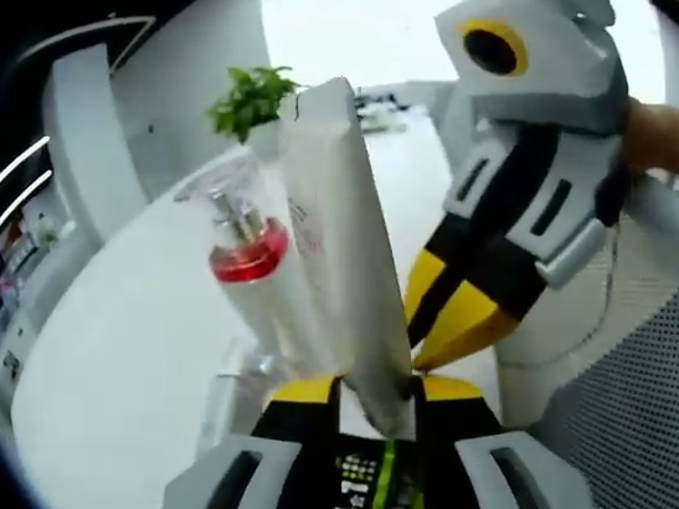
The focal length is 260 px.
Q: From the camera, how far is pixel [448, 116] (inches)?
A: 65.0 inches
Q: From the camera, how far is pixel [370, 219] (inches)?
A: 2.7 inches
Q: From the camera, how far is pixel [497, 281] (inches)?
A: 3.2 inches
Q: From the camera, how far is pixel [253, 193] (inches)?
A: 4.5 inches
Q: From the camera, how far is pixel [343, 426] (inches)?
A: 6.1 inches
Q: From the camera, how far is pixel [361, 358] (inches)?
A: 3.2 inches
